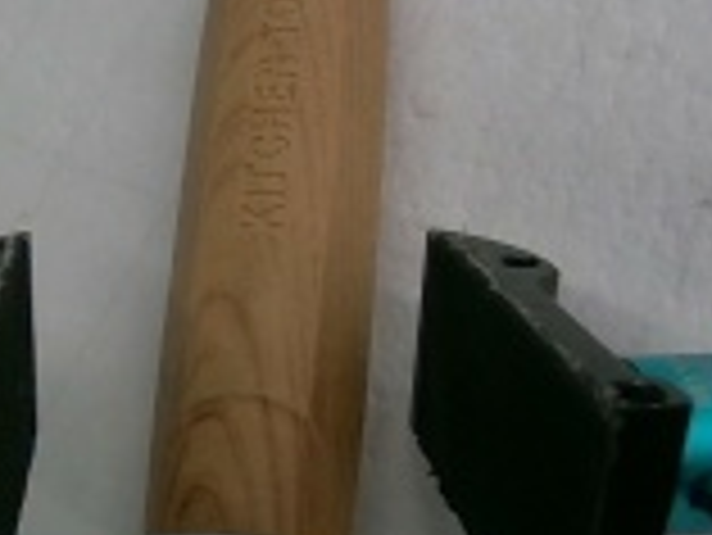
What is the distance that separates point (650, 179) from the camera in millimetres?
125

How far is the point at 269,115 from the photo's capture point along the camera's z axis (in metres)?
0.118

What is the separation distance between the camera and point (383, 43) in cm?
13.0

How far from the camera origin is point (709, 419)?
0.081 meters

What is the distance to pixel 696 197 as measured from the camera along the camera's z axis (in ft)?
0.404

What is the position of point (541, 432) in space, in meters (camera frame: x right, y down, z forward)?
(0.014, 0.013, 0.081)

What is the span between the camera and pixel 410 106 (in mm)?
135

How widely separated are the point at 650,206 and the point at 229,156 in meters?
0.049

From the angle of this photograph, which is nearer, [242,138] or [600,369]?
[600,369]

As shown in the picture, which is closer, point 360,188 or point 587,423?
point 587,423

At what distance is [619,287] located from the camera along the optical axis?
121mm

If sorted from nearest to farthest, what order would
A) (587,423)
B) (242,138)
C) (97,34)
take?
(587,423)
(242,138)
(97,34)

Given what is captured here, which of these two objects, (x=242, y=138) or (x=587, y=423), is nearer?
(x=587, y=423)

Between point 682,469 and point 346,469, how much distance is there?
0.038m

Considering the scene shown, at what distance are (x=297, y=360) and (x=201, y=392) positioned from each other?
1.1 centimetres

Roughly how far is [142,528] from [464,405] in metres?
0.048

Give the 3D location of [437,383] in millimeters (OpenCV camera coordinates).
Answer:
(8, 12, 104)

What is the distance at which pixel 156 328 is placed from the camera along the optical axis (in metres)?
0.128

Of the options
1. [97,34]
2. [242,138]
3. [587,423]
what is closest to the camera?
[587,423]

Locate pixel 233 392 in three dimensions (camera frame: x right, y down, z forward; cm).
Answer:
(-1.3, 1.3, 10.4)

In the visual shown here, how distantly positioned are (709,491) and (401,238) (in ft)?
0.183

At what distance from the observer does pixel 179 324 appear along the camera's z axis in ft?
0.365

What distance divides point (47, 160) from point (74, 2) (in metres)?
0.029
